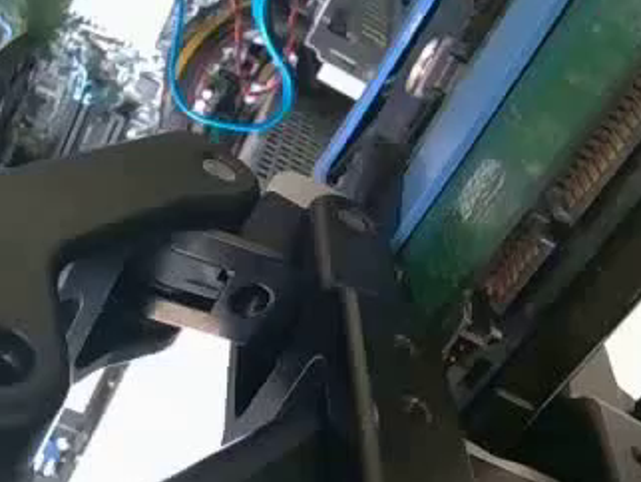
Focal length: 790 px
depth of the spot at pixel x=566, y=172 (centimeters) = 10.4
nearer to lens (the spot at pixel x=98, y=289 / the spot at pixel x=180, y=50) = spot at pixel x=98, y=289
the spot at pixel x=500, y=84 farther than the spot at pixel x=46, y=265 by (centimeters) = 4.8
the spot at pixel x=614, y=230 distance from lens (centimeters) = 9.8
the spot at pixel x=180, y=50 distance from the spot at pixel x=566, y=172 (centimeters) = 28.9
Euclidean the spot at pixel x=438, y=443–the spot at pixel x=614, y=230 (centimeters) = 3.9
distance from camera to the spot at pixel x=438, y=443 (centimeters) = 7.9
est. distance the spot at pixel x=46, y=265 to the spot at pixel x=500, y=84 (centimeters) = 8.0
